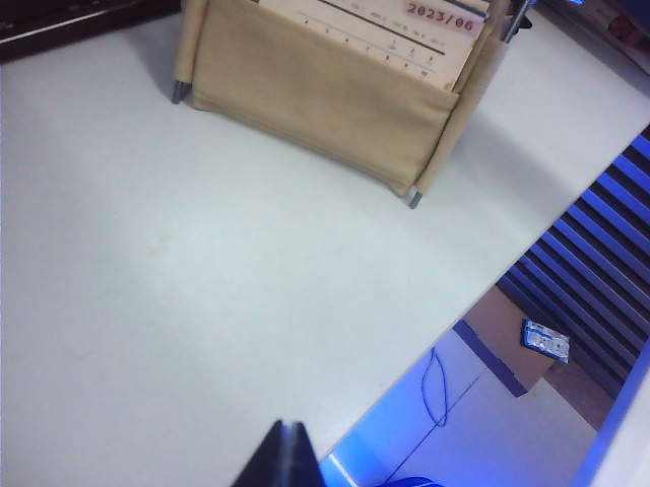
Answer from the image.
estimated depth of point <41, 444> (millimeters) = 206
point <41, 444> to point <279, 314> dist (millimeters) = 127
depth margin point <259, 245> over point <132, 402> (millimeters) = 66
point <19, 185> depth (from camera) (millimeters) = 270
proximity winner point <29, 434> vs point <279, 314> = point <29, 434>
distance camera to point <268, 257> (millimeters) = 287
